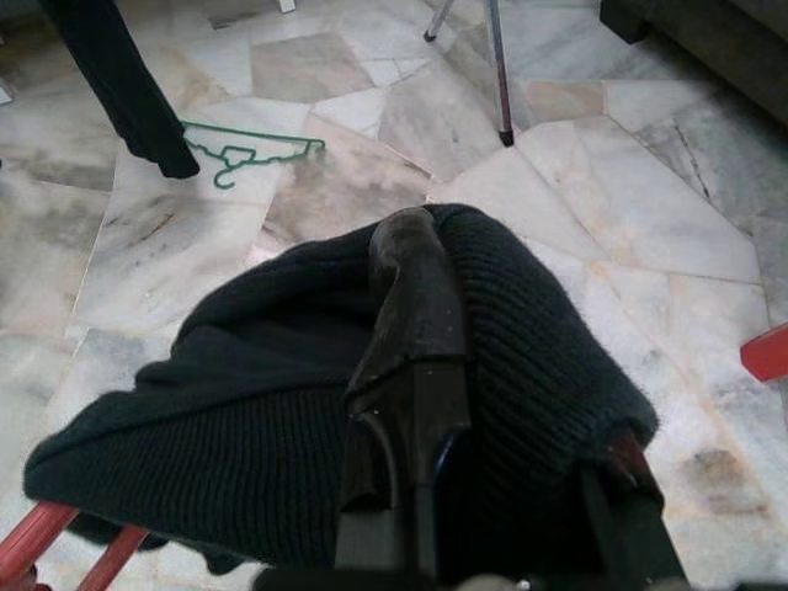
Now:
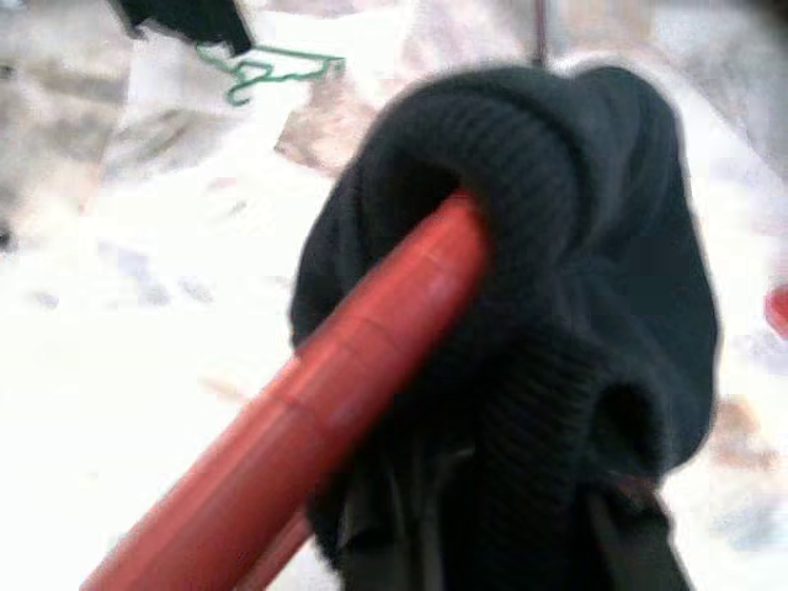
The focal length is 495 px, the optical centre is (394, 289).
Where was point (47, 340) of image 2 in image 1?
[38, 435]
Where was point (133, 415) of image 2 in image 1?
hidden
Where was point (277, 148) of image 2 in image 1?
[264, 228]
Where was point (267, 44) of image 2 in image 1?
[250, 130]
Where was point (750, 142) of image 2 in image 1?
[707, 198]
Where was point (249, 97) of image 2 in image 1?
[235, 181]
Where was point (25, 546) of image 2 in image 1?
out of view
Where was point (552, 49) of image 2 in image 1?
[517, 123]
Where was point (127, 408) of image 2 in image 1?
hidden
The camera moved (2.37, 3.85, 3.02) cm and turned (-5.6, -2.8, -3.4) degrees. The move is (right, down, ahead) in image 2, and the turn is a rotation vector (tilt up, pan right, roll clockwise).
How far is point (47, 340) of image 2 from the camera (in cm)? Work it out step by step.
Match in image 1: (38, 435)
Lens distortion: small
With the camera's turn undone = (38, 435) rotated by (5.6, 2.8, 3.4) degrees = (74, 361)
Disparity in x = 74 − 47 = 27 px
Pixels from centre = 74 − 394 = -320 px
Depth = (focal length × move right − pixels from centre × move ahead) ÷ disparity = (495 × 2.37 − (-320) × 3.02) ÷ 27 = (1173.15 − (-966.4)) ÷ 27 = 2139.55 ÷ 27 = 79.2 cm
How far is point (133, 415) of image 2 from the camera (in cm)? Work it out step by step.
Match in image 1: hidden, so can't triangulate
Estimated depth ≈ 73.4 cm
